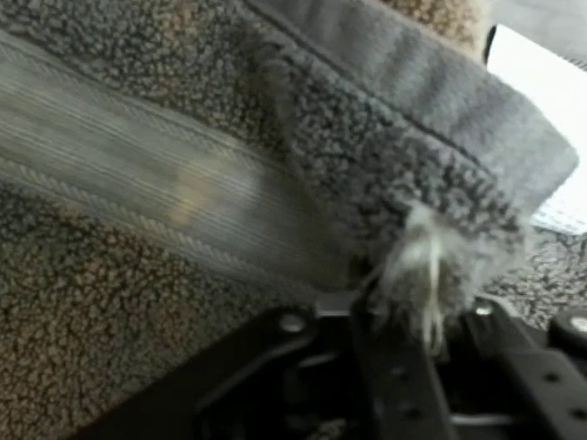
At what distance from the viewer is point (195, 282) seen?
0.519 feet

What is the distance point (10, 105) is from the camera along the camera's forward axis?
0.507 feet

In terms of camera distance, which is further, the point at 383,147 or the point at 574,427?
the point at 383,147

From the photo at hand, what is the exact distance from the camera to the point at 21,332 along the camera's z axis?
15.7 cm

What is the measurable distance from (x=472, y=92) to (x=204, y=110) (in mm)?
66

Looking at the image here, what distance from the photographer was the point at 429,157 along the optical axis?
0.456 ft

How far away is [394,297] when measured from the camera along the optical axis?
12.2cm

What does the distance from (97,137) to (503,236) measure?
0.10 metres

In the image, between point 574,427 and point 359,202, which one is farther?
point 359,202

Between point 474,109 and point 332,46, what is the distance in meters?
0.04

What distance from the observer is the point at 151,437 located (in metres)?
0.09

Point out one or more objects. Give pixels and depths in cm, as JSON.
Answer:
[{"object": "towel", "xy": [45, 307], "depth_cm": 15.7}]

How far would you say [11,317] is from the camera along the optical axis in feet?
0.51

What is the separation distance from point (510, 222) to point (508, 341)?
3.4 cm

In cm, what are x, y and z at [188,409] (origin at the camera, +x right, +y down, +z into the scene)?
(-1.6, 2.9, 9.5)

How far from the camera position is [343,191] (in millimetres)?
147

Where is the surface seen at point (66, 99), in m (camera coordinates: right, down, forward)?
(-0.058, -0.031, 0.155)

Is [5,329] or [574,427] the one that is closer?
[574,427]
